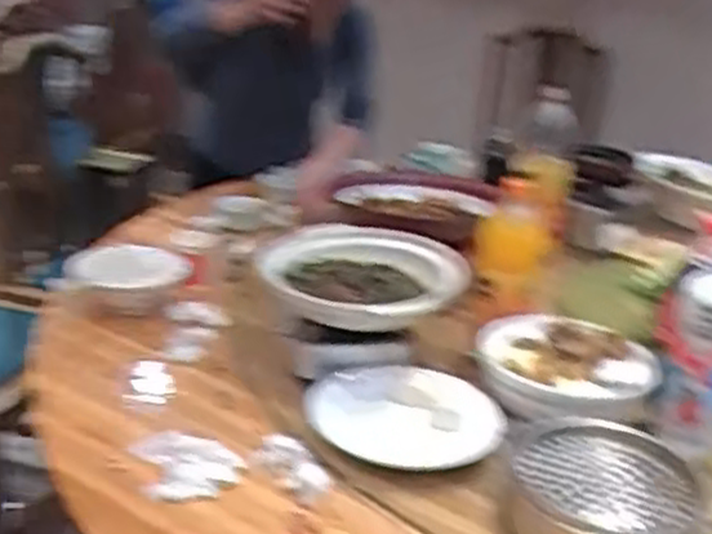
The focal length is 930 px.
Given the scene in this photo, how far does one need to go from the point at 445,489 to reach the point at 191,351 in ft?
1.534

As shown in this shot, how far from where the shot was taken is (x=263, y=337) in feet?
4.839

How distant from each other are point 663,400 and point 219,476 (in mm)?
576

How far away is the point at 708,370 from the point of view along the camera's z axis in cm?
116.5

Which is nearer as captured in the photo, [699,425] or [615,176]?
[699,425]

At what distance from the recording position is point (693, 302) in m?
1.158

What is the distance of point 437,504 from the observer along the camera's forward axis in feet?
3.561

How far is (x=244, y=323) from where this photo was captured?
1506 mm

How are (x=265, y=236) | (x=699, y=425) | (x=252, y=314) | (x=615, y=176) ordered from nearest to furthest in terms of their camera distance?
(x=699, y=425) < (x=252, y=314) < (x=265, y=236) < (x=615, y=176)

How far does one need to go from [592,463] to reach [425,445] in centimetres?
20.7

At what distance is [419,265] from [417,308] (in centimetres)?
20.8

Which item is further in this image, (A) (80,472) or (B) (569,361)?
(B) (569,361)

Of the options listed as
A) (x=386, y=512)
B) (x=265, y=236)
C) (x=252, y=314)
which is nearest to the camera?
(x=386, y=512)

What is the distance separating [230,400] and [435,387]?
0.925 ft

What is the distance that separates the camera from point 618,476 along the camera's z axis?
42.47 inches

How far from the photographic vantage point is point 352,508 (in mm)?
1067

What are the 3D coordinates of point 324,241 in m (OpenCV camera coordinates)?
(-0.049, -0.039, 1.435)

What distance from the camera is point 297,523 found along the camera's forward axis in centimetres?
104.7

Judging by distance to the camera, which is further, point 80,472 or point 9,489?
point 9,489

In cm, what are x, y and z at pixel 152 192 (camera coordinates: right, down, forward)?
(-51.2, -18.7, 232.2)

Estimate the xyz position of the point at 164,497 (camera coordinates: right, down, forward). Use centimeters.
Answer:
(-22.3, 26.8, 107.2)

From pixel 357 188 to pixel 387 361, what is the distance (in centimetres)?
55.8

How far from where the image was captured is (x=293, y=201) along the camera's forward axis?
79.26 inches
